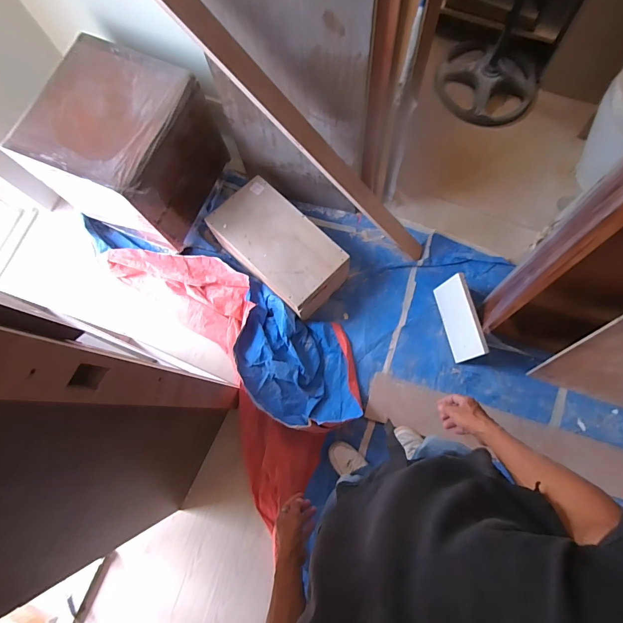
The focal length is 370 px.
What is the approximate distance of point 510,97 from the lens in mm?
1719

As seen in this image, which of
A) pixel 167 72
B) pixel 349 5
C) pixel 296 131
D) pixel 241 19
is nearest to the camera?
pixel 349 5

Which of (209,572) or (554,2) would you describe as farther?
(554,2)

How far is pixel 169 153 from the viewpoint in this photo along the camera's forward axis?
1.273 meters

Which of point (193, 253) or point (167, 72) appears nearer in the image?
point (167, 72)

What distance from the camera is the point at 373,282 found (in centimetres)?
148.7

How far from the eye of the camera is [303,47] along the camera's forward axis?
0.993 m

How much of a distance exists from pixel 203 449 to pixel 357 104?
1288 mm

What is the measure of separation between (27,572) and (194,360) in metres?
0.846

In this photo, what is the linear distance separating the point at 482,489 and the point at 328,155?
43.38 inches

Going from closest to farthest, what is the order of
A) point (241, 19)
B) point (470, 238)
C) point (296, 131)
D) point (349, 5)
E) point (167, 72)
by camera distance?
point (349, 5) < point (241, 19) < point (296, 131) < point (167, 72) < point (470, 238)

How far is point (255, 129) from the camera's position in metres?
1.351

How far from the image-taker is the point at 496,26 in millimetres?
1638

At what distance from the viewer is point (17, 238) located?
1.741 meters

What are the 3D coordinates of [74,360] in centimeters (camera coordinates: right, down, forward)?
(-32.9, 7.1, 54.4)

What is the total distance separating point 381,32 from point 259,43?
1.049ft

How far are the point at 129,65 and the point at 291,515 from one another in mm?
1433

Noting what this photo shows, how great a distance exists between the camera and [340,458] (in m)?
1.311

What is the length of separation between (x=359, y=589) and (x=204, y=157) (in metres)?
1.492

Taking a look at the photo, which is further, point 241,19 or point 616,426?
point 616,426

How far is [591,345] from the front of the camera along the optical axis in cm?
111.5

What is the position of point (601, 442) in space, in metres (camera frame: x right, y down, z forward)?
(1.071, 0.482, 1.253)

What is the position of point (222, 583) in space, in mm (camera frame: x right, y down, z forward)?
(-310, 973, 1302)
